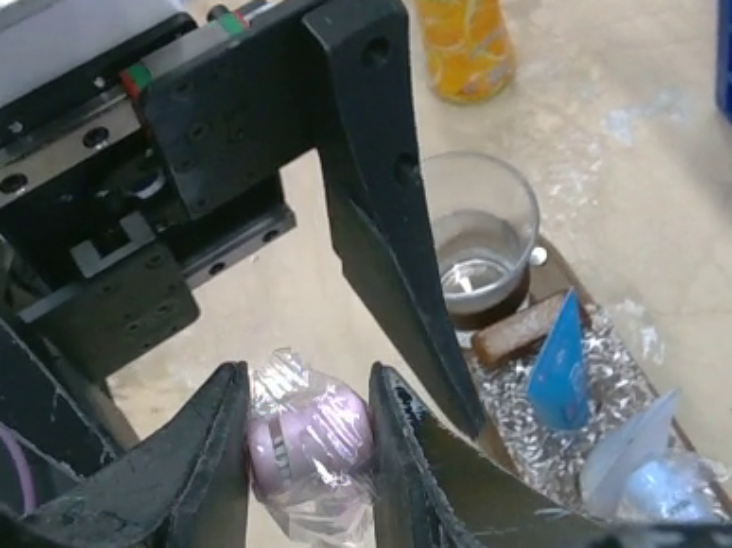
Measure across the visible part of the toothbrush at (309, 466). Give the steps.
Physical span: about 3.3 cm
Endpoints: (306, 544), (313, 368)
Span in pixels = sqrt((313 - 306)^2 + (544 - 368)^2) = 176 px
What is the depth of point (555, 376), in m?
0.30
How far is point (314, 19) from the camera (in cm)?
15.7
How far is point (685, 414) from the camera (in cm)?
43.4
